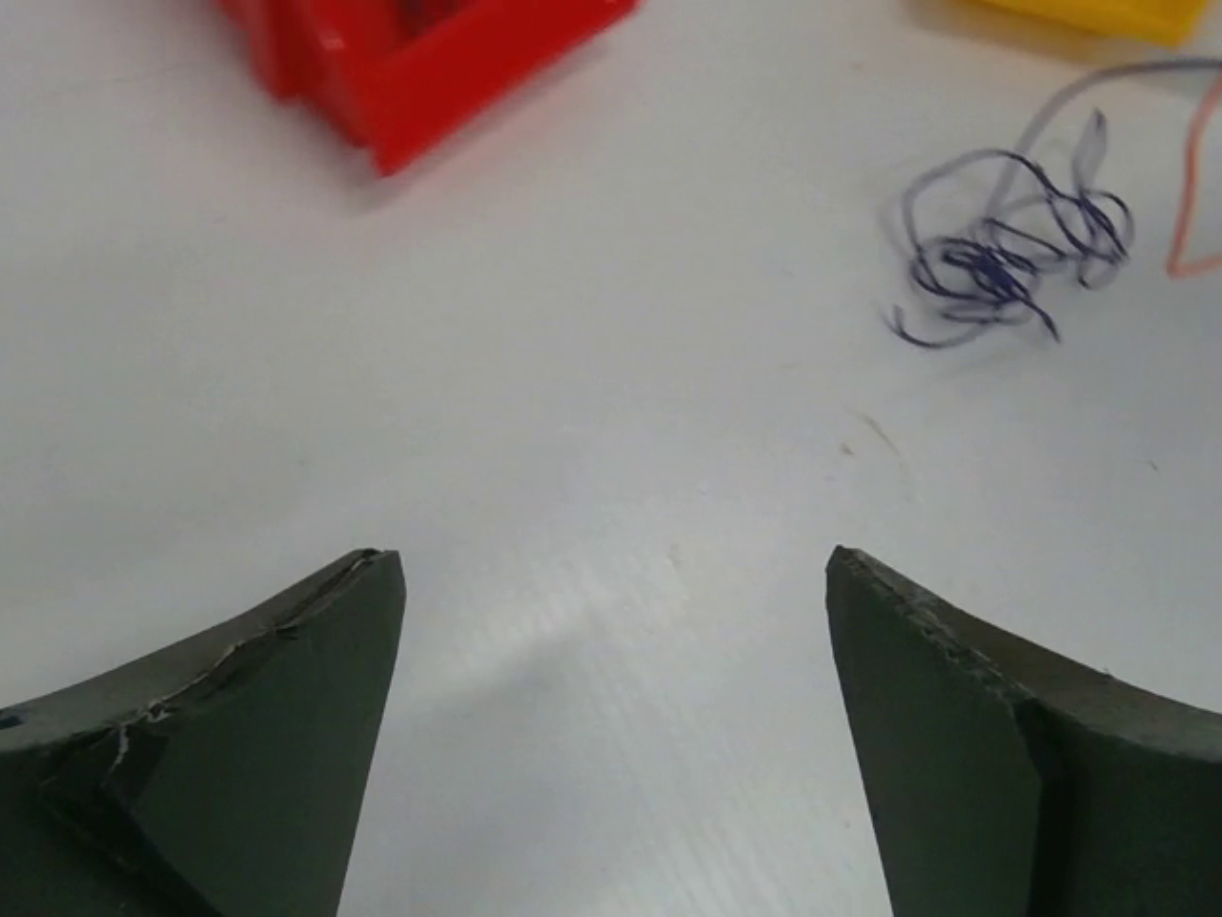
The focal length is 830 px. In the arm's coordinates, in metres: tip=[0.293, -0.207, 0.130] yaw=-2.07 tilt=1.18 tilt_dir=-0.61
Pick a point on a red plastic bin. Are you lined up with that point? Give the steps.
Red plastic bin: pixel (398, 65)
Where the gripper would land if lowered vertically: (519, 629)
Offset right in the image ≈ -0.048 m
Offset up in the image ≈ 0.154 m
Image right, in the arm's axes = (cos(yaw), sin(yaw)) = (cos(-2.07), sin(-2.07)) = (-0.479, -0.878)
Image up, in the arm's axes = (-sin(yaw), cos(yaw)) = (0.878, -0.479)
Move = offset right × image right + offset up × image up = -0.048 × (-0.479, -0.878) + 0.154 × (0.878, -0.479) = (0.158, -0.032) m
Target = tip + move = (0.293, -0.207) + (0.158, -0.032) = (0.451, -0.239) m
Distance to move = √(0.158² + (-0.032)²) = 0.161 m
Lined up (within 0.02 m)? 0.161 ≥ 0.02, so no
